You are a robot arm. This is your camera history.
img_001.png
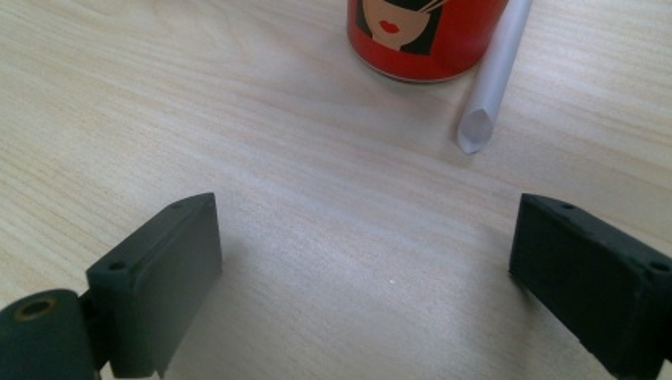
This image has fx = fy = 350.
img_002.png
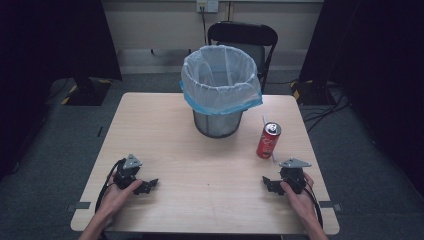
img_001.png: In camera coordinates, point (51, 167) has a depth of 11.9 cm.
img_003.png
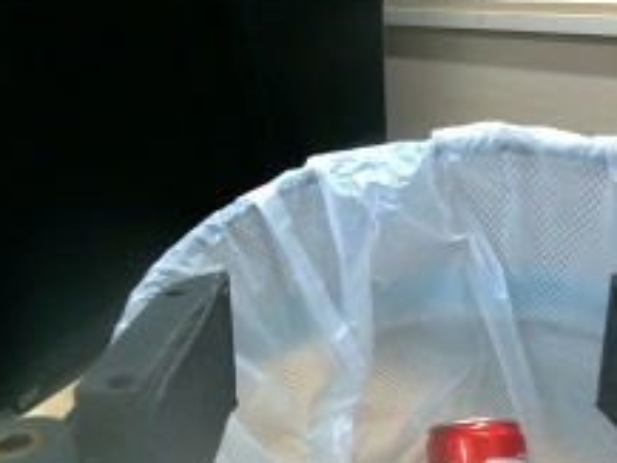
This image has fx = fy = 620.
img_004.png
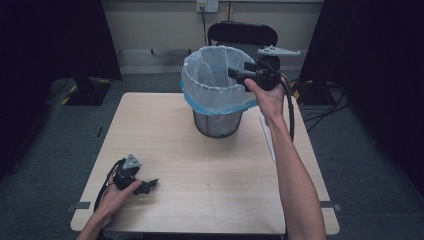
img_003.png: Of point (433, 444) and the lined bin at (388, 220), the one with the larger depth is point (433, 444).
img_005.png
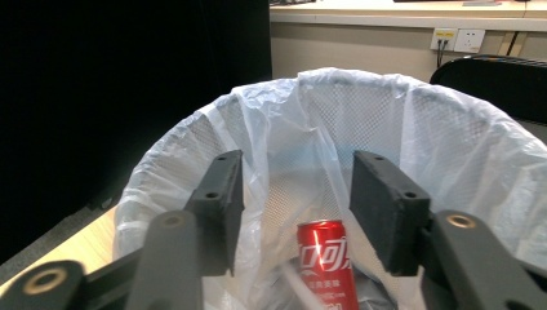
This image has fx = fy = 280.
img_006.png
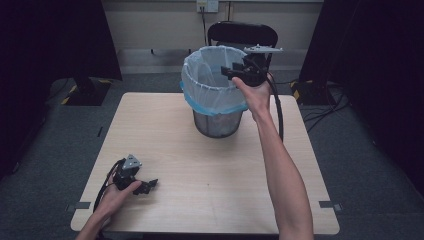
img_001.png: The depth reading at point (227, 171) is 11.8 cm.
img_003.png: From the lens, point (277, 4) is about 117.0 cm away.
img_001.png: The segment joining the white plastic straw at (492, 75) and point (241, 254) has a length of 10.5 cm.
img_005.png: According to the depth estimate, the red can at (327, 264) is 30.0 cm from the camera.
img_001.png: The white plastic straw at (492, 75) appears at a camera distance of 12.2 cm.
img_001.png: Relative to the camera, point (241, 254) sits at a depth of 10.5 cm.
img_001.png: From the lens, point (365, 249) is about 10.6 cm away.
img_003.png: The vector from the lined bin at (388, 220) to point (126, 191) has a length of 94.8 cm.
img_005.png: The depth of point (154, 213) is 16.2 cm.
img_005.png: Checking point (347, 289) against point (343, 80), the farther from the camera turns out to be point (347, 289).
